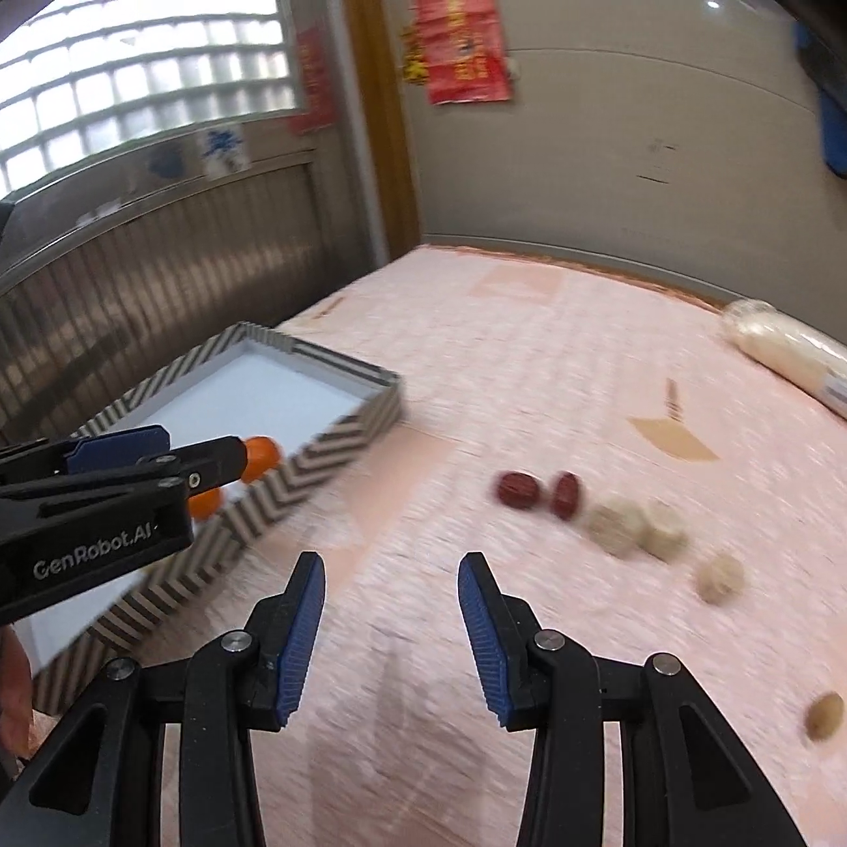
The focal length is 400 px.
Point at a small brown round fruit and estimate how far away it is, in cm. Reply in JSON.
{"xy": [517, 489], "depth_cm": 21.2}
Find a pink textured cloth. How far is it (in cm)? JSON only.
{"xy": [543, 372], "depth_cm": 30.8}
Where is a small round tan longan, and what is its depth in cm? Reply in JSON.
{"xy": [720, 577], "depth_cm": 14.5}
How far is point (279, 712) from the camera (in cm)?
6.5
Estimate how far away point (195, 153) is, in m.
0.368
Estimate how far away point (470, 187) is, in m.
0.622
